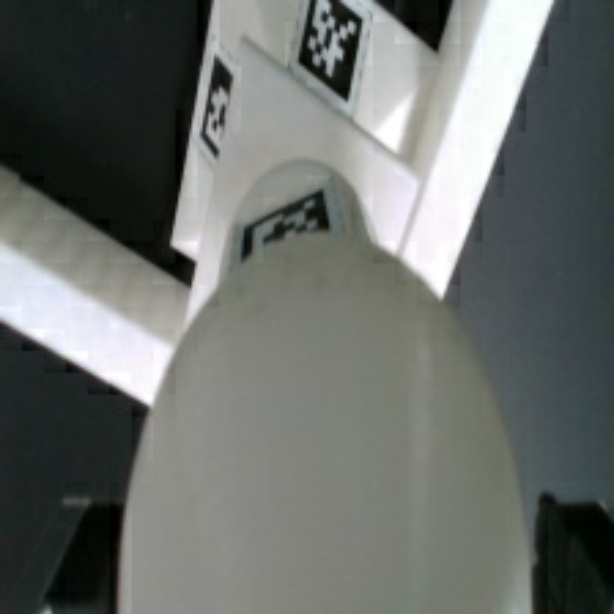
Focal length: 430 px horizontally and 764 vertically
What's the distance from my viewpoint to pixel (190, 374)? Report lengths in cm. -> 6.3cm
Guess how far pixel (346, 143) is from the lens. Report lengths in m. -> 0.129m
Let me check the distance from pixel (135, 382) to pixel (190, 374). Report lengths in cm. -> 13.4cm
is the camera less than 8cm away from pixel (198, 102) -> no
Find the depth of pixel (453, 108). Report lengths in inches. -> 6.2in
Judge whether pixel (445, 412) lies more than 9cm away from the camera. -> no
